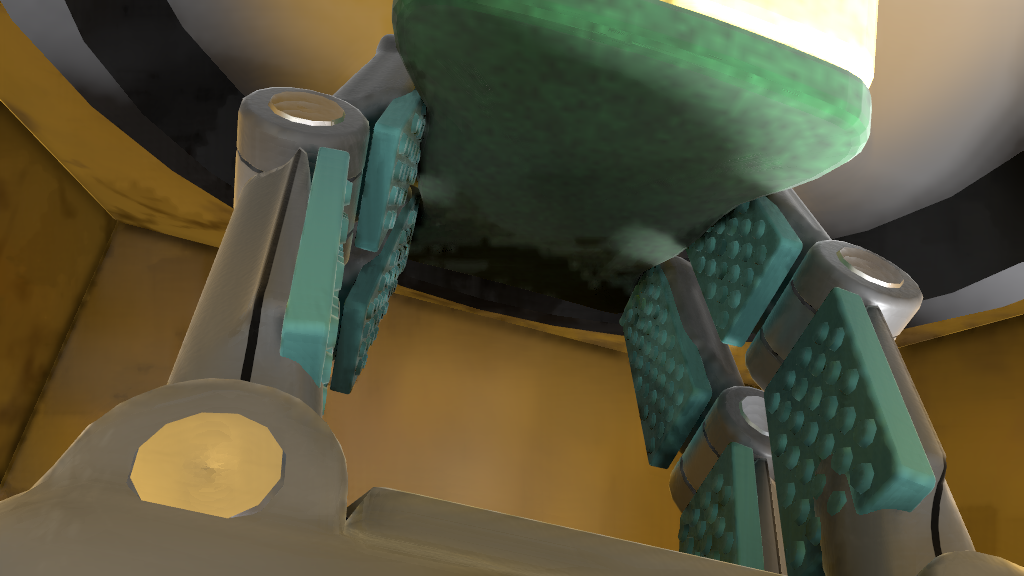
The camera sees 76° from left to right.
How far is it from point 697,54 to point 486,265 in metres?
0.086

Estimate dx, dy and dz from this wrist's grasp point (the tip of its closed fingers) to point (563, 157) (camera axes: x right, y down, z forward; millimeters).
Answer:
(2, -11, -26)

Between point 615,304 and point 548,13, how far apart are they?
0.311ft

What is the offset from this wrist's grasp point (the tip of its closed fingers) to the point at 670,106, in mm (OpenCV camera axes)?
(14, -14, -43)

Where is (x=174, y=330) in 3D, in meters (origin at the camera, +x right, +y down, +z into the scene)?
(-0.173, 0.022, 0.339)

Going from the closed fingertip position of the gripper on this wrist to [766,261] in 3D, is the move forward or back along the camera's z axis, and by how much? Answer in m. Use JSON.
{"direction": "back", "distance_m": 0.032}

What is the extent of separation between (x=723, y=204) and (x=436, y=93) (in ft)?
0.160

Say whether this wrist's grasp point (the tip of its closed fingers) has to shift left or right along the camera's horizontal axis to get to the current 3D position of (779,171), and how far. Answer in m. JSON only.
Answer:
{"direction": "right", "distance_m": 0.032}

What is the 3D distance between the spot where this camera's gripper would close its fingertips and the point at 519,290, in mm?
85

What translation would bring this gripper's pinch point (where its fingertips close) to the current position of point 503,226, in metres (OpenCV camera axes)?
(-0.008, -0.003, 0.003)

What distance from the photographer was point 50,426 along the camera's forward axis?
31.6cm

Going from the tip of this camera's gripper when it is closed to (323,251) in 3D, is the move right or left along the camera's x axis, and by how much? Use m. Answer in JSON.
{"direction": "left", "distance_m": 0.024}

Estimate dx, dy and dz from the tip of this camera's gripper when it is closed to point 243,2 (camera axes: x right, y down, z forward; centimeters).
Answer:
(-6.1, -4.8, 0.6)

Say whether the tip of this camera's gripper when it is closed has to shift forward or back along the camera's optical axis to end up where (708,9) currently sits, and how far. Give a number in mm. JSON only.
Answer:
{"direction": "back", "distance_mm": 47}

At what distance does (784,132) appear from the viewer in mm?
86

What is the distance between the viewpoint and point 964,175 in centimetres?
13.9

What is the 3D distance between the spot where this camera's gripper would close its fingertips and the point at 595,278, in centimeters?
2.4

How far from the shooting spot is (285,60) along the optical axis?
0.150 meters

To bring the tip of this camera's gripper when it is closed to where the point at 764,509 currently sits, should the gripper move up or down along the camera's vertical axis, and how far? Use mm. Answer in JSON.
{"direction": "down", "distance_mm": 41}

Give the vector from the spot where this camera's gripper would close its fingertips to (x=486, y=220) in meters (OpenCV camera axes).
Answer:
(-0.012, -0.004, 0.002)
